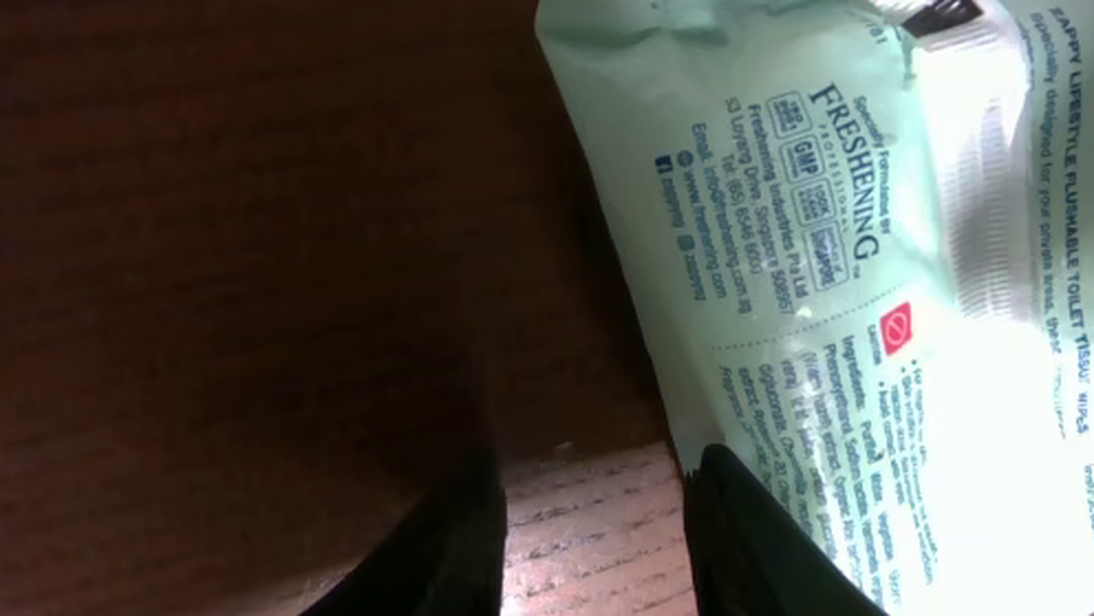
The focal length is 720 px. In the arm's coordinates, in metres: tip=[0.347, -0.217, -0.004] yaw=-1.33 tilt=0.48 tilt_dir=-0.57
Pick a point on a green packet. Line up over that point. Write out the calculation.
Green packet: at (876, 115)
Where the gripper would land: (567, 464)
Error right in the picture ~ 0.034 m
Error up in the picture ~ 0.048 m
Picture right, in the arm's axes = (cos(yaw), sin(yaw)) = (cos(-1.33), sin(-1.33)) = (0.238, -0.971)
Picture up, in the arm's axes = (-sin(yaw), cos(yaw)) = (0.971, 0.238)
Move = error right * picture right + error up * picture up = 0.034 * (0.238, -0.971) + 0.048 * (0.971, 0.238) = (0.055, -0.022) m
Goal = tip + move = (0.347, -0.217) + (0.055, -0.022) = (0.402, -0.239) m
Distance to move = sqrt(0.055**2 + (-0.022)**2) = 0.059 m
Lined up already (within 0.02 m)? 0.059 >= 0.02, so no
